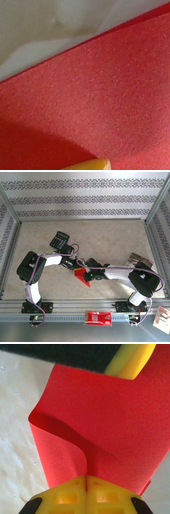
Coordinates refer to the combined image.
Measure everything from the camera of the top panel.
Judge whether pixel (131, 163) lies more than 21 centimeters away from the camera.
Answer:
no
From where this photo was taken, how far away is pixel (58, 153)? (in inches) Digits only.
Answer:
3.2
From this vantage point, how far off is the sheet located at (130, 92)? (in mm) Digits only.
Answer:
87
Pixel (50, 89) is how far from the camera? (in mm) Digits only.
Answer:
74
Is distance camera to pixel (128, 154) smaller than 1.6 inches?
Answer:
no
